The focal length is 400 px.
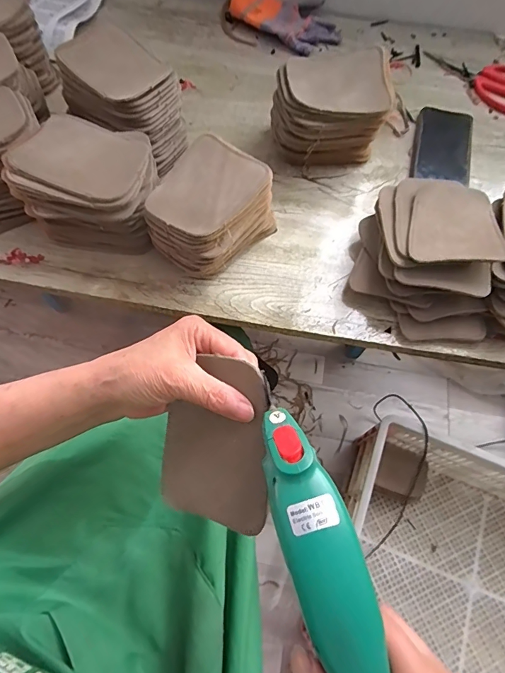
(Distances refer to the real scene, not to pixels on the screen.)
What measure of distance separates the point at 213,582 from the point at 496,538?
2.627 feet

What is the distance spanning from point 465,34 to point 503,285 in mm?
549

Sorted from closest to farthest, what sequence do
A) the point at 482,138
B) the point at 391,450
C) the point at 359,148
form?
1. the point at 359,148
2. the point at 482,138
3. the point at 391,450

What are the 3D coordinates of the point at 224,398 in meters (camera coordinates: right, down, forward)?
(-0.019, 0.041, 0.267)

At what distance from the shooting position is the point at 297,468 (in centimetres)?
22.0

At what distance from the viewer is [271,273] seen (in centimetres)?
46.8

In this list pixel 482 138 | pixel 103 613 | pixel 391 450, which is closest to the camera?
pixel 103 613

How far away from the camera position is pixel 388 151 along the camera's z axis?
0.567m

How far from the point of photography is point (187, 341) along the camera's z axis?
28.7 centimetres

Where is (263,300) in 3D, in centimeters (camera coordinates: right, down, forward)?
(1.2, -4.1, 45.3)

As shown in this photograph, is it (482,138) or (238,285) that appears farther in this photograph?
(482,138)

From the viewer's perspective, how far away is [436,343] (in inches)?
17.18

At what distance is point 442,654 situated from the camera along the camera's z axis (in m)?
0.768

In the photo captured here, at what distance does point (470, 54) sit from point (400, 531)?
35.66 inches

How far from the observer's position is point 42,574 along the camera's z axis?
13.71 inches

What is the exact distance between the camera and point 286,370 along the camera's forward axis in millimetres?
988

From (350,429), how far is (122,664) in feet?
2.296

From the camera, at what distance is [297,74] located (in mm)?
477

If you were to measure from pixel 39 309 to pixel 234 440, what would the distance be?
0.953 meters

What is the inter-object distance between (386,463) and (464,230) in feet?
1.792

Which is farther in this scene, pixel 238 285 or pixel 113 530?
pixel 238 285

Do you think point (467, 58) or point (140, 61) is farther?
point (467, 58)

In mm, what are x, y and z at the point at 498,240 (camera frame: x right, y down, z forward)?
(254, -99, 413)
